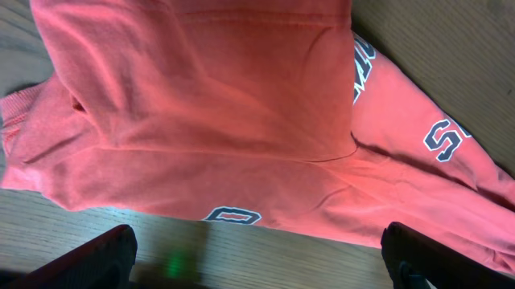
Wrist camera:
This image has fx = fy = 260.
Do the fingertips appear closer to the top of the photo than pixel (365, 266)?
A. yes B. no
A
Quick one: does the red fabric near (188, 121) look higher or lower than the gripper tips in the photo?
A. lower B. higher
B
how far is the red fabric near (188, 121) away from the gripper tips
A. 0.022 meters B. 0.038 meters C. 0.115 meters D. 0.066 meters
C
